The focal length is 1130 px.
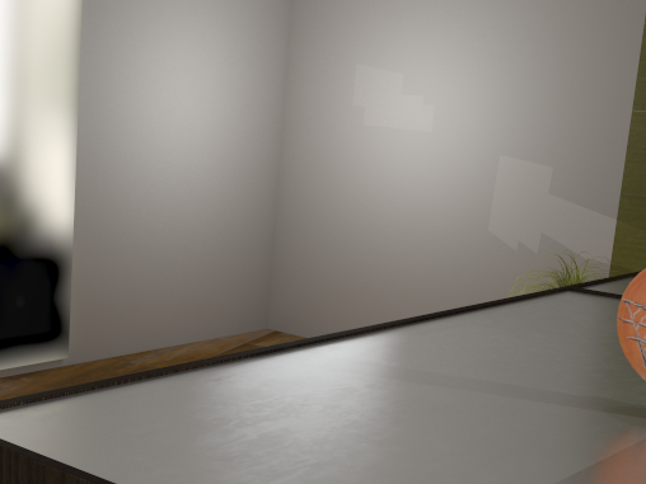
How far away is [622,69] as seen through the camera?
5.79 m

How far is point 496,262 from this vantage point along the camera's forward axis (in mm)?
6227

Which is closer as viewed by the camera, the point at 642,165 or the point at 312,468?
the point at 312,468

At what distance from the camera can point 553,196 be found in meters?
6.03

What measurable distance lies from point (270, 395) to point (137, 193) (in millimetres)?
4906

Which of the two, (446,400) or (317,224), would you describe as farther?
(317,224)

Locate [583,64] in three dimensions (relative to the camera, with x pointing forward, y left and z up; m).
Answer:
(5.91, -1.29, 0.88)

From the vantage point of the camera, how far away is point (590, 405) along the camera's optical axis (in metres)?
1.35

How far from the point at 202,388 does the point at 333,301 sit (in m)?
5.60

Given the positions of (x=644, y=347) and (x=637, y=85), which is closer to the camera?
(x=644, y=347)

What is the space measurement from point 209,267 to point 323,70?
1353mm

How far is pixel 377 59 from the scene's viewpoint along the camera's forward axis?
6.60 meters

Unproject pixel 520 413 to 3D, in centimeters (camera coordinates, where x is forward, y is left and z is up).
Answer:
(129, -22, -19)

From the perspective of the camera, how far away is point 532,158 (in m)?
6.08

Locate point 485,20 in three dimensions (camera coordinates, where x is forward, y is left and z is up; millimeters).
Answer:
(6203, -847, 1162)

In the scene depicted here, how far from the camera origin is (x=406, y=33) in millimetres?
6484

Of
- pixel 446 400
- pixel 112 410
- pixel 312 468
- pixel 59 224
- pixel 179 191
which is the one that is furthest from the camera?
pixel 179 191

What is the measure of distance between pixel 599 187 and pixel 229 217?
83.2 inches

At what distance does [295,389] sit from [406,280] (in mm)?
5283

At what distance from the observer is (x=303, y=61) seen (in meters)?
6.90

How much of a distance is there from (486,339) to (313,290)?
17.3 feet

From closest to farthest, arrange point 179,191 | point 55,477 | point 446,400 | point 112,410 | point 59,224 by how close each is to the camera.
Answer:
point 55,477, point 112,410, point 446,400, point 59,224, point 179,191

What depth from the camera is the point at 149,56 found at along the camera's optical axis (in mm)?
5999
